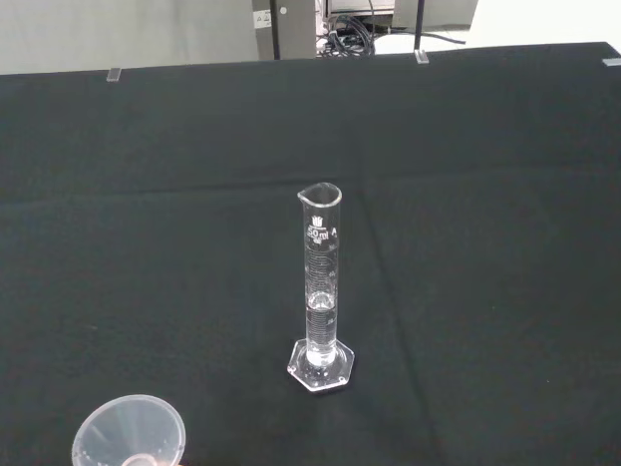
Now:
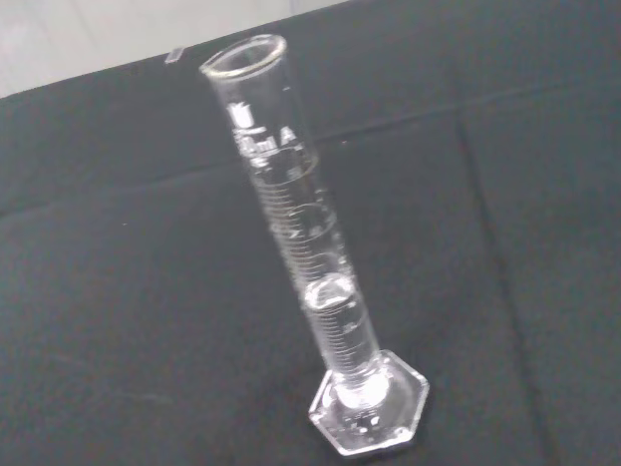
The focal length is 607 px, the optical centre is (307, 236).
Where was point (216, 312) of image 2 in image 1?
[211, 304]
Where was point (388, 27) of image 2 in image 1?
[306, 96]
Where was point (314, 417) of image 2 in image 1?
[290, 370]
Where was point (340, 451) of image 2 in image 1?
[308, 388]
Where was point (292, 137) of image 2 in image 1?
[335, 232]
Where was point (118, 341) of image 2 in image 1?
[139, 319]
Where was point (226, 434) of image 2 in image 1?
[234, 380]
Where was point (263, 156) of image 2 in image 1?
[320, 239]
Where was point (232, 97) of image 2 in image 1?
[315, 213]
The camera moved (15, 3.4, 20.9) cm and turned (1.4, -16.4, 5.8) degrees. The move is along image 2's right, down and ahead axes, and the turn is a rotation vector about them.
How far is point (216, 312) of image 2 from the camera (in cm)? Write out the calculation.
Match in image 1: (211, 304)
Lens distortion: small
With the camera's turn undone = (211, 304) rotated by (-1.4, 16.4, -5.8) degrees = (394, 319)
Parallax in x = 394 - 216 = 178 px
Pixels from centre = 394 - 307 = 87 px
Depth = (focal length * move right - pixels from centre * move ahead) / parallax = (607 * 15 - 87 * 20.9) / 178 = (9105 - 1818.3) / 178 = 7286.7 / 178 = 40.9 cm
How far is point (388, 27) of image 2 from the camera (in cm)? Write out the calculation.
Match in image 1: (306, 96)
Lens distortion: small
With the camera's turn undone = (306, 96) rotated by (-1.4, 16.4, -5.8) degrees = (470, 98)
Parallax in x = 470 - 388 = 82 px
Pixels from centre = 470 - 307 = 163 px
Depth = (focal length * move right - pixels from centre * move ahead) / parallax = (607 * 15 - 163 * 20.9) / 82 = (9105 - 3406.7) / 82 = 5698.3 / 82 = 69.5 cm
